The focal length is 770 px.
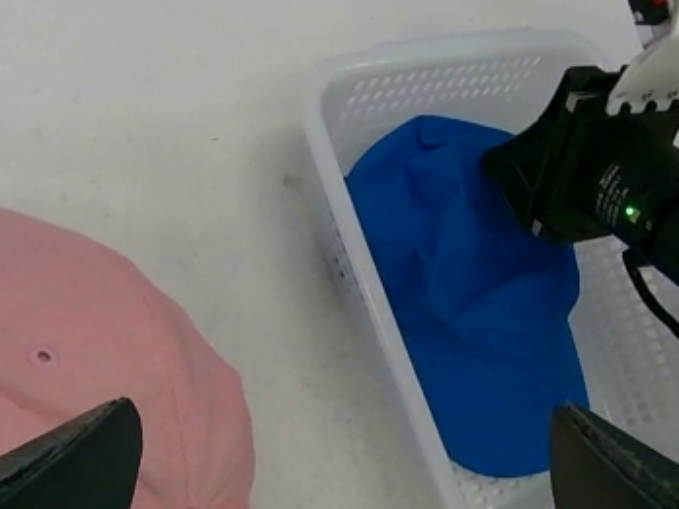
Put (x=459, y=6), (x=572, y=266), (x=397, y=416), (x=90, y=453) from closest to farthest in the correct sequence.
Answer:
1. (x=90, y=453)
2. (x=397, y=416)
3. (x=572, y=266)
4. (x=459, y=6)

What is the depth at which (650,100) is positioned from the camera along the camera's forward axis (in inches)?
15.99

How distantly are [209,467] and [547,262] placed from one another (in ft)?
1.075

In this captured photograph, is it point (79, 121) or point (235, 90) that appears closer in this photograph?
point (79, 121)

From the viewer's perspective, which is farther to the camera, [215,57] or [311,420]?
[215,57]

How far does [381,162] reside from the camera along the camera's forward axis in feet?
1.707

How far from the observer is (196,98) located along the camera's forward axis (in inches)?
21.14

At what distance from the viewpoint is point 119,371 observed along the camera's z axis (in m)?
0.234

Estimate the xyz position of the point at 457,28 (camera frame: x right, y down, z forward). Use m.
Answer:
(0.100, -0.190, 0.663)

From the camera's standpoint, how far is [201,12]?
0.559 meters

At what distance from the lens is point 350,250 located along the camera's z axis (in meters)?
0.432

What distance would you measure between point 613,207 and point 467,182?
112 millimetres

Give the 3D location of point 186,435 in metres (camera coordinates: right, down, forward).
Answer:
(-0.049, 0.058, 0.242)

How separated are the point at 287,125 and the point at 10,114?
0.181 metres

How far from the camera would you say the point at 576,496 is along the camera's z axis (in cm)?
12.4

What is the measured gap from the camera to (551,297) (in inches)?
20.14

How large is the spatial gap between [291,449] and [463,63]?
27.9cm

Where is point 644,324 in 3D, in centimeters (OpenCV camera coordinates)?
(23.3, 5.3, 57.1)

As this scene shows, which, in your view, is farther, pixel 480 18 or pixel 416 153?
pixel 480 18

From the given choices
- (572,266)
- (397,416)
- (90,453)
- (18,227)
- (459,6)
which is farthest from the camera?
(459,6)

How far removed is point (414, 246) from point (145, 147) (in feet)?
0.609

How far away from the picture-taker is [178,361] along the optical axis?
25.0 centimetres

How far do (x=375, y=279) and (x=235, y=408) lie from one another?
0.573 ft
